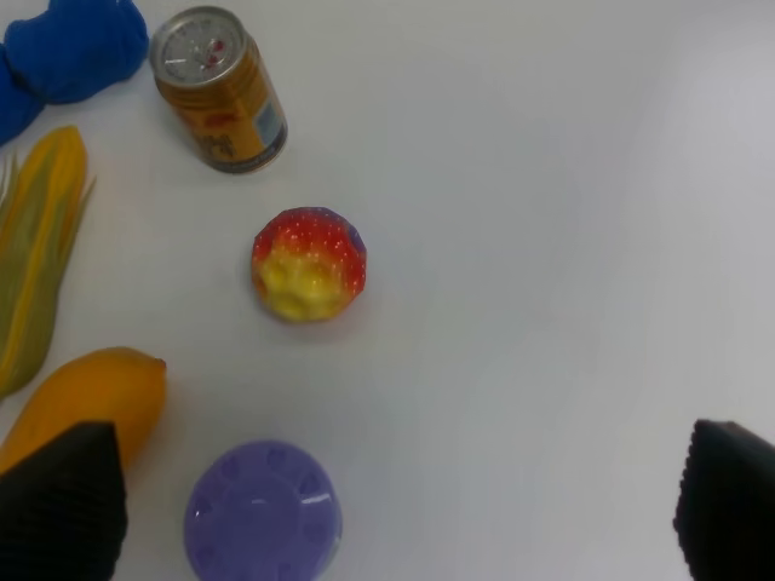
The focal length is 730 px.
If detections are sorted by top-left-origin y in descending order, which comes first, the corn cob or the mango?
the mango
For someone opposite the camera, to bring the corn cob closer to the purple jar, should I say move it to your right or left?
left
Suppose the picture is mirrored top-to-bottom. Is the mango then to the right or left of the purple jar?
left
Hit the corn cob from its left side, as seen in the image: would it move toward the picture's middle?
yes
